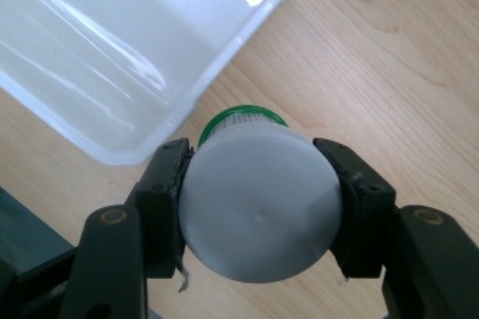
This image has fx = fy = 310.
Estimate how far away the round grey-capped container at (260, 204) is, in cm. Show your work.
Physical size ~ 4.3 cm
Edges: (190, 165), (335, 238)
Size in pixels = sqrt((335 - 190)**2 + (238 - 165)**2) = 162 px
Depth = focal length * physical size / size in pixels = 310 * 4.3 / 162 = 8.2 cm
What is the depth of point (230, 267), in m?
0.09
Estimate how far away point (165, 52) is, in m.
0.26
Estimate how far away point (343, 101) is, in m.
0.27
